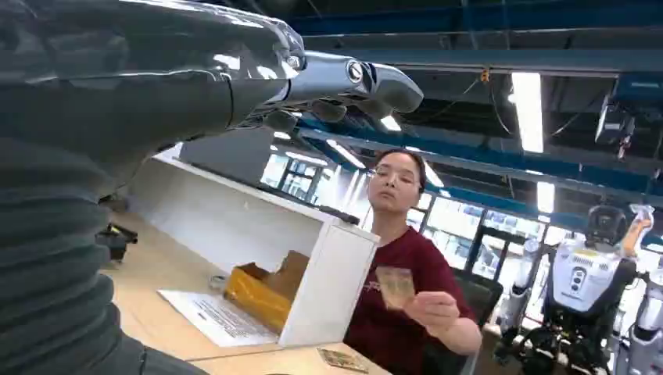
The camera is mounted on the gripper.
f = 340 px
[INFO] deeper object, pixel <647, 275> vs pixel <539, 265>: pixel <539, 265>
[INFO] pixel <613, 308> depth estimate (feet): 5.0
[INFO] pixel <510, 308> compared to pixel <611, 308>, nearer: pixel <611, 308>
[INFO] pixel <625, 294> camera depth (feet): 5.1
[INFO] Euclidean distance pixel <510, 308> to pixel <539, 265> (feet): 0.9
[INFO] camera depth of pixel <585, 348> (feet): 5.1
